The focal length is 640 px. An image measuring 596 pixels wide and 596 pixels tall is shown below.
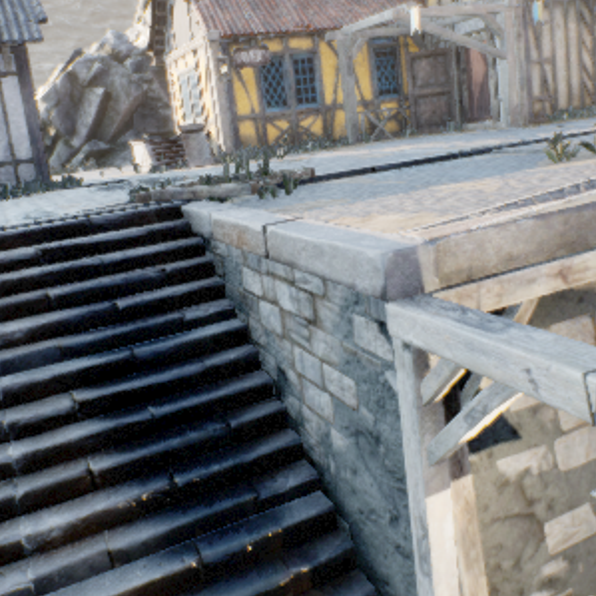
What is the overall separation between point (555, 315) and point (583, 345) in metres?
1.85

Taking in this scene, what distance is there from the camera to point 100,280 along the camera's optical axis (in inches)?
249

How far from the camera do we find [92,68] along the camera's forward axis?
22459 mm

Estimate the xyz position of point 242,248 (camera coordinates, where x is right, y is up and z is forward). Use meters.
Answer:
(-0.50, 0.47, 5.64)

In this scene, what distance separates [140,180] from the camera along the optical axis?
12.6 m

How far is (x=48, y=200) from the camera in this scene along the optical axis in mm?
10331

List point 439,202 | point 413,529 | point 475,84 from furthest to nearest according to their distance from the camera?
point 475,84 > point 439,202 > point 413,529

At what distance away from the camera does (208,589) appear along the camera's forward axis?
4709 millimetres

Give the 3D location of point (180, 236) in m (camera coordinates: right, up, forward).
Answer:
(-1.31, 0.72, 6.98)

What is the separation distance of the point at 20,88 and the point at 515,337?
12637mm

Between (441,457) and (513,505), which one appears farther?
(513,505)

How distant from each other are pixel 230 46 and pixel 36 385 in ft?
37.7

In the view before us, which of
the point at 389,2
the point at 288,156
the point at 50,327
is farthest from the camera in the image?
the point at 389,2

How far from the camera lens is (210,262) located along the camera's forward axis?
6.67 metres

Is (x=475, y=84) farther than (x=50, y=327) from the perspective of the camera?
Yes

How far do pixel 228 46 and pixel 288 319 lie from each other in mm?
11443

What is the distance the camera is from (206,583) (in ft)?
15.6

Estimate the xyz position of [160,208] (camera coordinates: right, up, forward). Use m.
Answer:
(-1.56, 1.04, 7.07)

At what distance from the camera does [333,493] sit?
513 cm

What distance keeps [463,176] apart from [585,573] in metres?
3.87

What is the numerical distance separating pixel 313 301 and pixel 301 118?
1209 centimetres

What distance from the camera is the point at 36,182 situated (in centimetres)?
1243

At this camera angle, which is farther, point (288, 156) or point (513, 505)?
point (288, 156)
